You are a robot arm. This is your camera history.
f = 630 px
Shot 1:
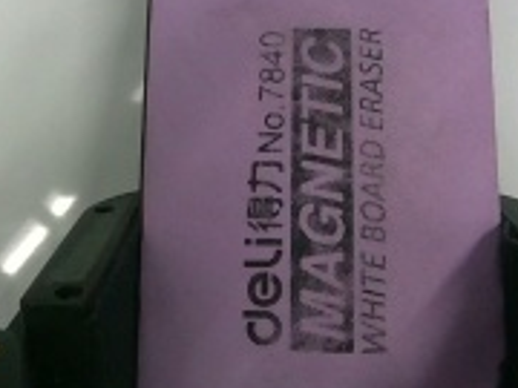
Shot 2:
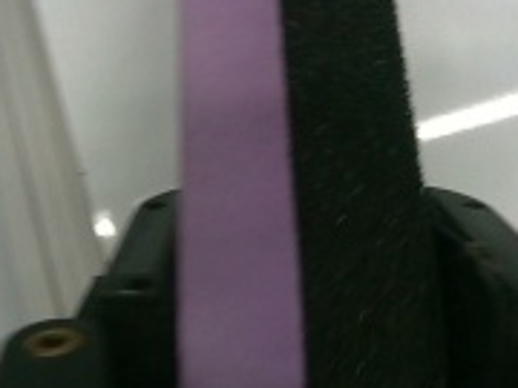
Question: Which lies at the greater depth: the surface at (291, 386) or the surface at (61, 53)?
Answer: The surface at (61, 53).

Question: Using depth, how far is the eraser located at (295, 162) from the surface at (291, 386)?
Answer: 2.8 cm.

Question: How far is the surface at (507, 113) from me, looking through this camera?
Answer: 13.4 cm.

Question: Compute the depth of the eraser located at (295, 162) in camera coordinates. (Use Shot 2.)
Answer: 8.2 cm.

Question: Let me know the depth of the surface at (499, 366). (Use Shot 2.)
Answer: 7.4 cm.

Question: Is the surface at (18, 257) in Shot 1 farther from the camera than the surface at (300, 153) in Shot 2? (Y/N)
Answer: Y.

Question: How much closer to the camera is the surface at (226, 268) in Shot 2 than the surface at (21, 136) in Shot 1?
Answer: 4.5 cm.

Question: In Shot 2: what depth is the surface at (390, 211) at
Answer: 8.1 cm.

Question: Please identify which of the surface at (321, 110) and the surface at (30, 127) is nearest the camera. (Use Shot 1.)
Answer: The surface at (321, 110).

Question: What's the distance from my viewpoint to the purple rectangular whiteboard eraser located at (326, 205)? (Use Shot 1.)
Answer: 8.3 cm.

